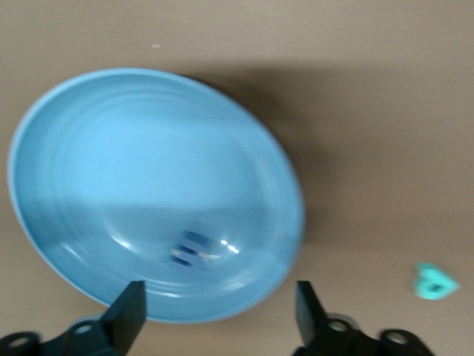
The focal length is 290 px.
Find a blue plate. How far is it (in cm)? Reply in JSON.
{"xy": [145, 177], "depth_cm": 20.4}
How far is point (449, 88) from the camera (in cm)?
16.9
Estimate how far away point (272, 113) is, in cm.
18.2
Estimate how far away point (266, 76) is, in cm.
17.3
